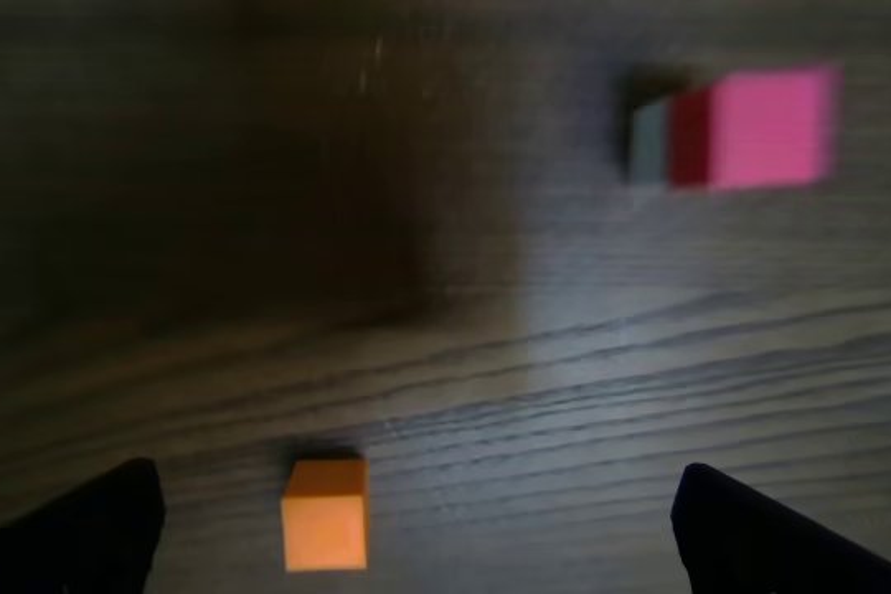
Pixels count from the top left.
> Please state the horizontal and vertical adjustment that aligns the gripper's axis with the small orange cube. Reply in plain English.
Needs 0.030 metres left and 0.059 metres down to point at the small orange cube.
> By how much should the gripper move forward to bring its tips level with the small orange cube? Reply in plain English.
Something like 0.046 metres.
